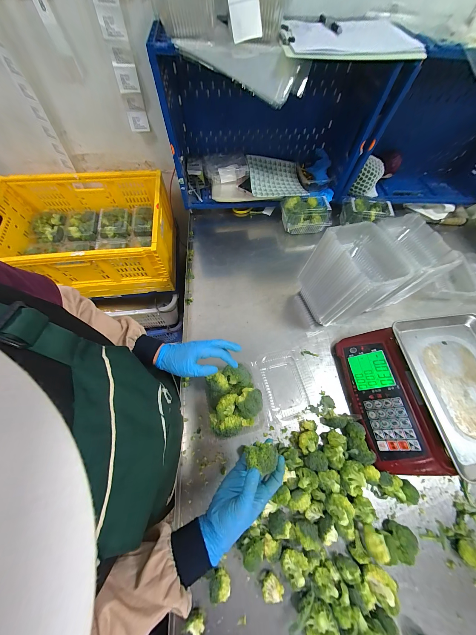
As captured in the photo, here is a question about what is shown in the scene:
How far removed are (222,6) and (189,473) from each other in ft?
3.43

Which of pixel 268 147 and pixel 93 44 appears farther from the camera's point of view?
pixel 268 147

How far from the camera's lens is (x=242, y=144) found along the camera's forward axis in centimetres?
79.2

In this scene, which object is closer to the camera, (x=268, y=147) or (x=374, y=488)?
(x=374, y=488)

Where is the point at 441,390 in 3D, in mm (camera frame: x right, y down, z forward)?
(446, 159, 465)

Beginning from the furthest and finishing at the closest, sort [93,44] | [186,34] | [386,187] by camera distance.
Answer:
[386,187] > [93,44] > [186,34]

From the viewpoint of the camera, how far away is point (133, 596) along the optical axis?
26.8 cm

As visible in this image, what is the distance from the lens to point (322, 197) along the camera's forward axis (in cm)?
79.9

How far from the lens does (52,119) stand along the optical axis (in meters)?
0.67

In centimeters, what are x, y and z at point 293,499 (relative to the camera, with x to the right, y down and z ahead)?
(11.8, 38.9, 45.3)

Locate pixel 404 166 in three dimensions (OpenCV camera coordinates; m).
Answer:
(0.705, -0.639, 0.898)

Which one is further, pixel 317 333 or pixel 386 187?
pixel 386 187

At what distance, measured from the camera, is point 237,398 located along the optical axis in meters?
0.48

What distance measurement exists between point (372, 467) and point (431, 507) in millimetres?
158

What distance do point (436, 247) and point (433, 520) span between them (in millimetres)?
628

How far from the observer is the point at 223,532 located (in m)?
0.32

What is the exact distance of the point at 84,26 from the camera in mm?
514

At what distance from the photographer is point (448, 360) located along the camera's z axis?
49.2 cm

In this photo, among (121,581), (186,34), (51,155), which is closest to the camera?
(121,581)

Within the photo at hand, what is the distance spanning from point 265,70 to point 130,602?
0.97 metres

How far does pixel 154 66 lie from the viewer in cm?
49.0

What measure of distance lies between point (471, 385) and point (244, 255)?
0.68 metres

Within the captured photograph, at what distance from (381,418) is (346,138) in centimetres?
94.5
